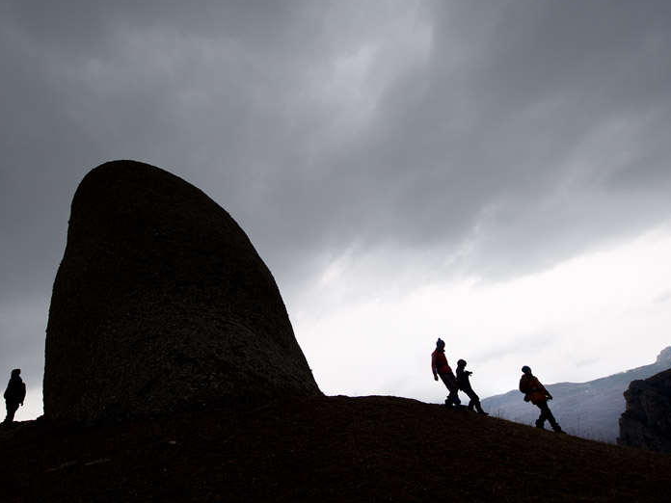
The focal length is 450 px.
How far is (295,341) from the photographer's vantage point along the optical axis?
1334 centimetres

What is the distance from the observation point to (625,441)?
206 ft

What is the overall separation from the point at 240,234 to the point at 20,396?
27.3ft

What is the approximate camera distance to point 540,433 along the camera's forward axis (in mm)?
9349

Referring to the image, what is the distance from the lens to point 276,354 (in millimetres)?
11289

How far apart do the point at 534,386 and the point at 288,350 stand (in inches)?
259

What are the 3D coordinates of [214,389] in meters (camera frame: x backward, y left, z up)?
(-9.15, 2.53, -2.89)

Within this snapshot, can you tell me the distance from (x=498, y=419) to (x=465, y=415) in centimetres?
91

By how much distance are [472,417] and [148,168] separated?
13349 mm

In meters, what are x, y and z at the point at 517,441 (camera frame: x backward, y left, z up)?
(-8.09, -3.12, -3.33)

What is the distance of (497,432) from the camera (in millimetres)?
8710

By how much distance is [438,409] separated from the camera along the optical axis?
10271 millimetres

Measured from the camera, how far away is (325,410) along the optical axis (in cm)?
881

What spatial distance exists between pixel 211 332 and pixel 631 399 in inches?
2874

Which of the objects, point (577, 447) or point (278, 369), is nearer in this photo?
point (577, 447)

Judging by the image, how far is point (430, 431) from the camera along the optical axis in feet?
27.1

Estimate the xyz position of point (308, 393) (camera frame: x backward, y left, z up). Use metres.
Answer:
(-10.78, 0.67, -3.44)

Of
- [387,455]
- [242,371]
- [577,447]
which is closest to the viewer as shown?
[387,455]

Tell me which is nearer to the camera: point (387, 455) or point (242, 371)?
point (387, 455)

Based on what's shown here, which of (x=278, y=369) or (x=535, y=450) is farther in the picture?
(x=278, y=369)

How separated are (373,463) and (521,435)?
3.75 m

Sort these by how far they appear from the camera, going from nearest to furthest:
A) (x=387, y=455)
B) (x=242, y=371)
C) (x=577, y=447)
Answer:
(x=387, y=455) → (x=577, y=447) → (x=242, y=371)

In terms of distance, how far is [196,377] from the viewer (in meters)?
9.27
